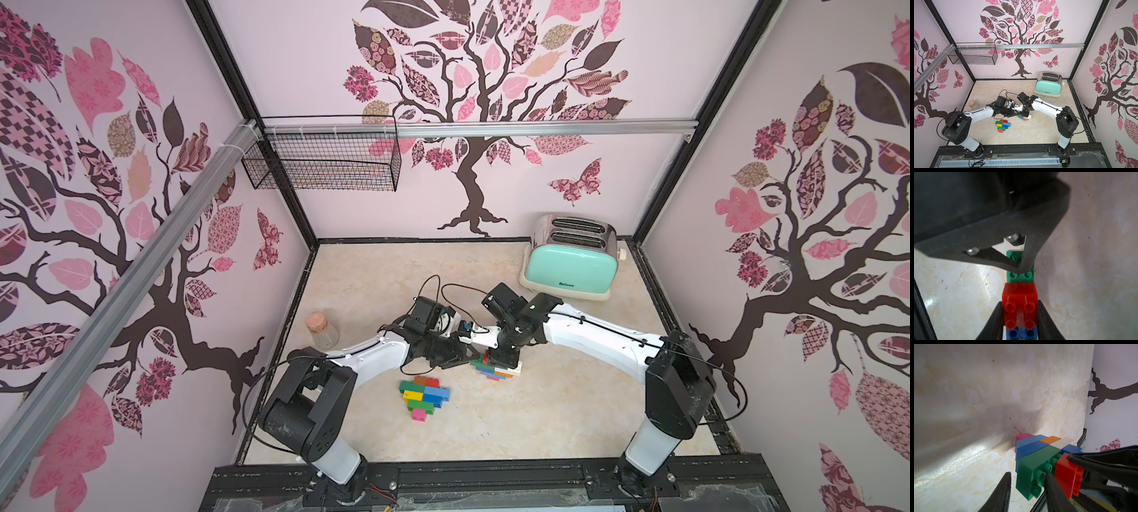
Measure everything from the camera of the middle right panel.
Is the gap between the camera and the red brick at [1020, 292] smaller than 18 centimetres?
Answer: yes
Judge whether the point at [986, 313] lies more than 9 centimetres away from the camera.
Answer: yes
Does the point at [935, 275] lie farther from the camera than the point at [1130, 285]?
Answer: no
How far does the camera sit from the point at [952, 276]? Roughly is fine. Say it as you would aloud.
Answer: eighteen centimetres
